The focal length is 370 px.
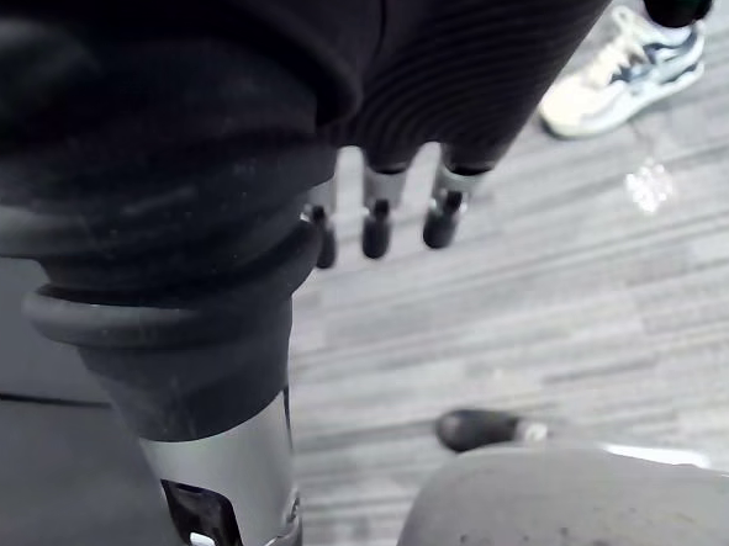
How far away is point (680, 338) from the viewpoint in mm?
486

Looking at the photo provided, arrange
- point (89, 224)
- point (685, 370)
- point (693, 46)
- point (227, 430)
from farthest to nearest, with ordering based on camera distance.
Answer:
point (693, 46), point (685, 370), point (227, 430), point (89, 224)

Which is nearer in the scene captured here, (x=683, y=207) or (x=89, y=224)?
(x=89, y=224)

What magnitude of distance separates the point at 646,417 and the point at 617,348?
88mm

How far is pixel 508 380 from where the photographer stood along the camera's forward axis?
0.532 metres

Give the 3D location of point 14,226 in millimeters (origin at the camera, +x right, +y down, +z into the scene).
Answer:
(-48, -6, 49)

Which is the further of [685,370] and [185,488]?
[685,370]

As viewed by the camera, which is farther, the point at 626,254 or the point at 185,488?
the point at 626,254

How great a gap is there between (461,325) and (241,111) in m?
0.559

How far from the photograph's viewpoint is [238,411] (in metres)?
0.070

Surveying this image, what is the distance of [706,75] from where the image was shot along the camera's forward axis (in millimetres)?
575

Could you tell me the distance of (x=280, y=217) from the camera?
0.062m

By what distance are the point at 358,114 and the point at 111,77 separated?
54 millimetres

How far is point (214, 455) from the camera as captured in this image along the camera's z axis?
7.1 cm

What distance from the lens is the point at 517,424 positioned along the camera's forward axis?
1.679 ft

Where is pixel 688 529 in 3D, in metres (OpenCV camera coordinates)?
(0.123, 0.098, 0.140)

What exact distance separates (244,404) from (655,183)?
66.6 centimetres

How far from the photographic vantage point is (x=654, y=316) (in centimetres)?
50.2

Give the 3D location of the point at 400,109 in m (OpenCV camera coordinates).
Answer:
(0.008, -0.035, 0.081)

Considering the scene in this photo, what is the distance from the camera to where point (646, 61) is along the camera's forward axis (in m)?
0.530

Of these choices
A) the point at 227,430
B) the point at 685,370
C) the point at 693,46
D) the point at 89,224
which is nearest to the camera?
the point at 89,224

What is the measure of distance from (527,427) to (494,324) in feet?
0.473

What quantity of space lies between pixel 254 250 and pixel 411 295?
55.7cm
